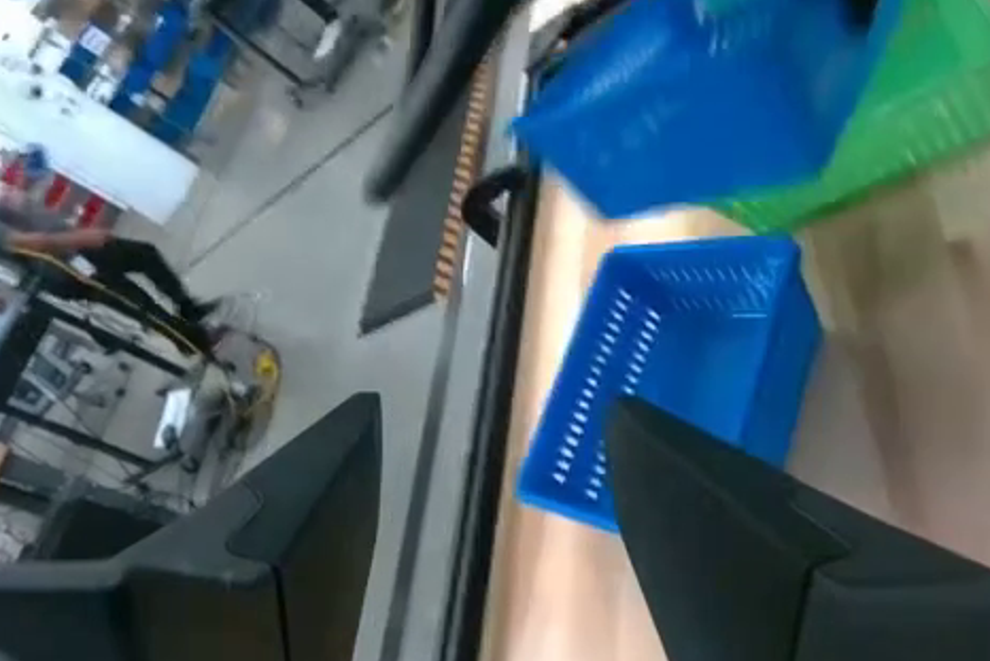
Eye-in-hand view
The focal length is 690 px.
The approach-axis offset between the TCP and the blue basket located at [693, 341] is 11 in.
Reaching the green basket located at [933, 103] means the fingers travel 9 in to the right, 1 in up and 9 in forward.
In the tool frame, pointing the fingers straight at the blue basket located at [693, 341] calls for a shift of 6 in to the right and 4 in down.
